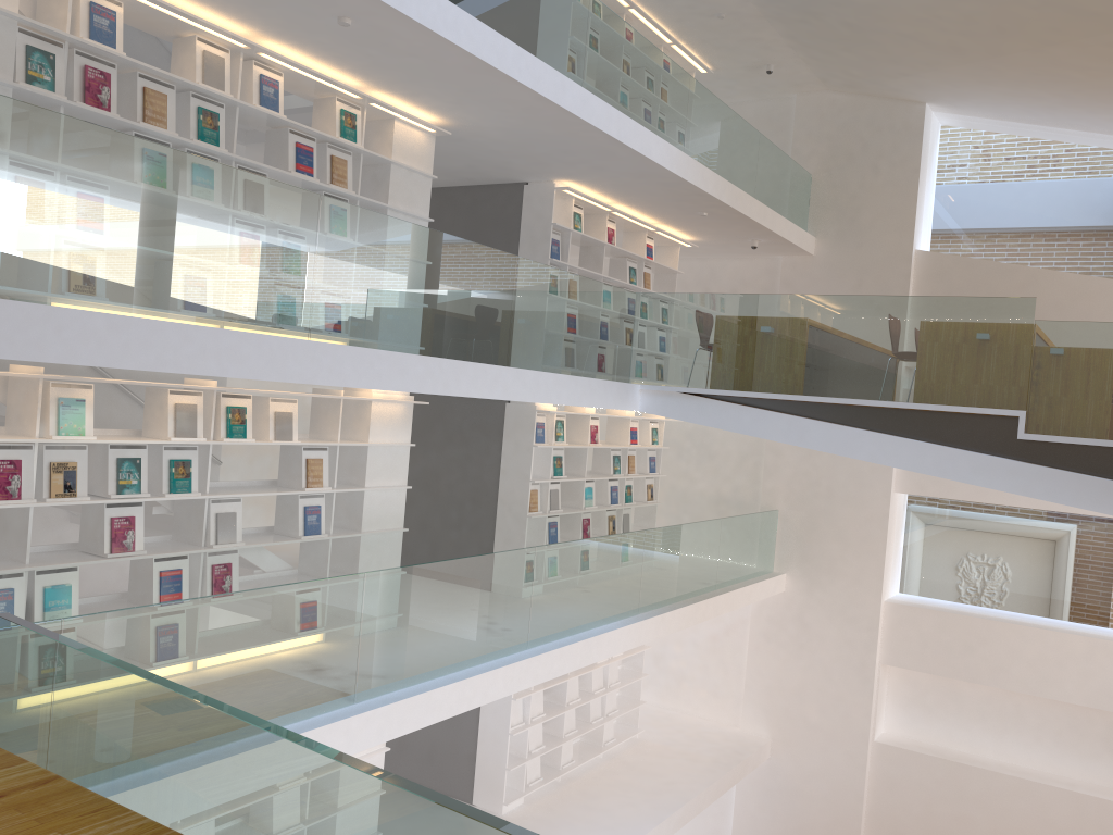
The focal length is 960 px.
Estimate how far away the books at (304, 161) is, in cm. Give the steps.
Edges: (304, 143), (304, 175)
Physical span ≈ 21.0 cm
Apparent span = 175 - 143 = 32 px
Distance = focal length × physical span / apparent span = 960 × 21.0 / 32 = 630.0 cm
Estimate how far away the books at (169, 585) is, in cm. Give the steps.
Edges: (170, 569), (170, 602)
Physical span ≈ 19.2 cm
Apparent span = 602 - 569 = 33 px
Distance = focal length × physical span / apparent span = 960 × 19.2 / 33 = 558.5 cm
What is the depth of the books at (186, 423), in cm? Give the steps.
Edges: (185, 403), (185, 438)
Physical span ≈ 20.5 cm
Apparent span = 438 - 403 = 35 px
Distance = focal length × physical span / apparent span = 960 × 20.5 / 35 = 562.3 cm
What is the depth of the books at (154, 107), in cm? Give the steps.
Edges: (144, 86), (167, 128)
Physical span ≈ 26.7 cm
Apparent span = √((167 - 144)² + (128 - 86)²) = 48 px
Distance = focal length × physical span / apparent span = 960 × 26.7 / 48 = 534.0 cm
